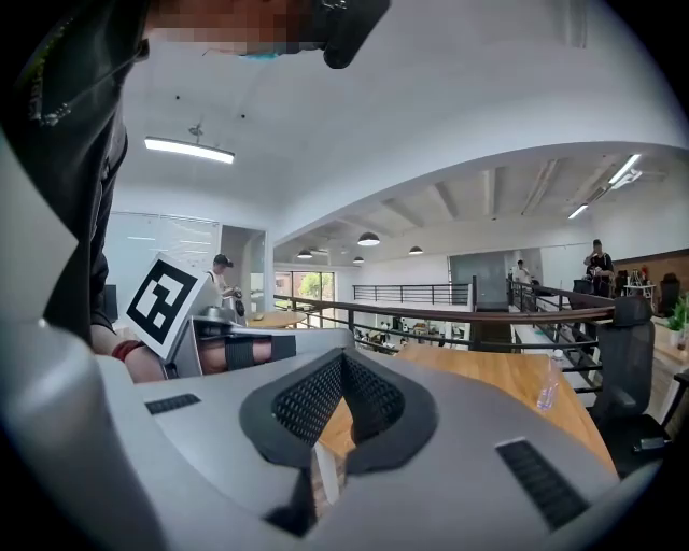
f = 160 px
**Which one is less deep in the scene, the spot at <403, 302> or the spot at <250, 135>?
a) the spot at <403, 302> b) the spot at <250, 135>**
b

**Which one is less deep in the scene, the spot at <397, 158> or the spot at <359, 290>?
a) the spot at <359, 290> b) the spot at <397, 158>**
b

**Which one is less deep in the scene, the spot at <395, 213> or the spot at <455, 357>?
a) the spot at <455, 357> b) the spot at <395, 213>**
a

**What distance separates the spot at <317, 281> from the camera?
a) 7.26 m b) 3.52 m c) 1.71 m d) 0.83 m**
a

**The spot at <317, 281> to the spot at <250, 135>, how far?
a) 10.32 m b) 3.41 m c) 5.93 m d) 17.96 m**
c

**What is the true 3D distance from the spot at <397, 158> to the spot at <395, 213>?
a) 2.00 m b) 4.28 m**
b

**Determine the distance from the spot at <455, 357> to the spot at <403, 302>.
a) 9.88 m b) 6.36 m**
b

